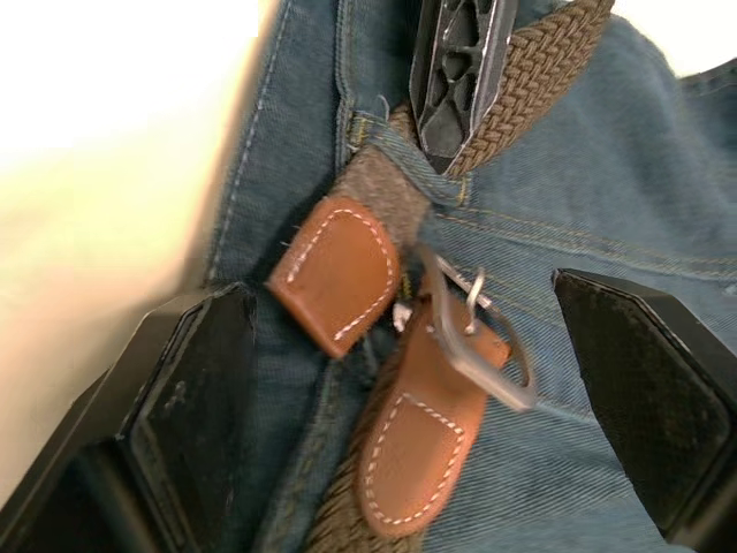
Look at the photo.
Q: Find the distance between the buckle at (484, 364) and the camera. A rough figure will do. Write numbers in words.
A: ten centimetres
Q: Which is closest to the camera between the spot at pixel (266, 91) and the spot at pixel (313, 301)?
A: the spot at pixel (313, 301)
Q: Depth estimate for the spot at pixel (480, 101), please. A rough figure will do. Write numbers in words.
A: twelve centimetres
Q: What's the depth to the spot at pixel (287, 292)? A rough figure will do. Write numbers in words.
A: nine centimetres
